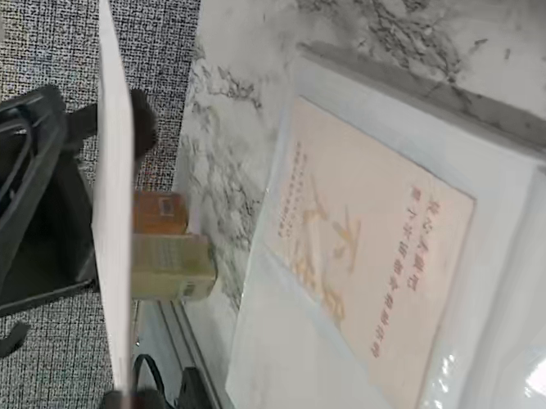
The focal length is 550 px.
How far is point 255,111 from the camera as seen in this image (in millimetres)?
446

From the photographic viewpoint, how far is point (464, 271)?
0.236 m

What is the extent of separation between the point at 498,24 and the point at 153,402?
210mm

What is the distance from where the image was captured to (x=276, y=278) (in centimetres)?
38.0

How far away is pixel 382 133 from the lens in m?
0.284

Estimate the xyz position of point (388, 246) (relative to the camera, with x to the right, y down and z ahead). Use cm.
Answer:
(4.8, 1.6, 27.8)

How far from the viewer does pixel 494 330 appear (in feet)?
0.737

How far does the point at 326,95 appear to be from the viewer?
333 mm

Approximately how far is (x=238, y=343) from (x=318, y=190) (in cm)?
14.9

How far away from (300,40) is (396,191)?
156 millimetres

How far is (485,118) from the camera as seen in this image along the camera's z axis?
0.820 ft

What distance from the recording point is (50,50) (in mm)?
568

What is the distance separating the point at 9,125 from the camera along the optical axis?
7.08 inches

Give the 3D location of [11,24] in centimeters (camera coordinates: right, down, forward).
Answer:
(-28.6, -18.3, 54.0)

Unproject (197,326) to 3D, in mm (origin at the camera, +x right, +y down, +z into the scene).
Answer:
(-80, 110, 560)
